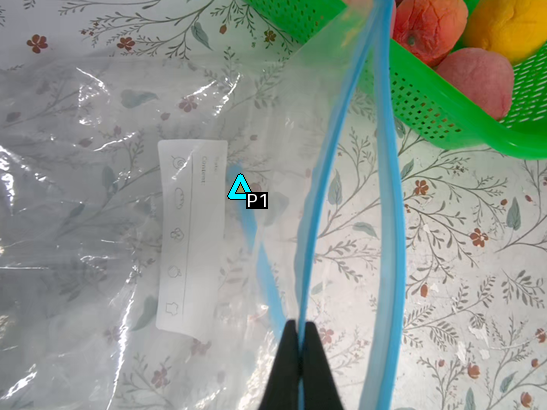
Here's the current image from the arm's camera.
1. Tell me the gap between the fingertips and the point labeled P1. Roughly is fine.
159 millimetres
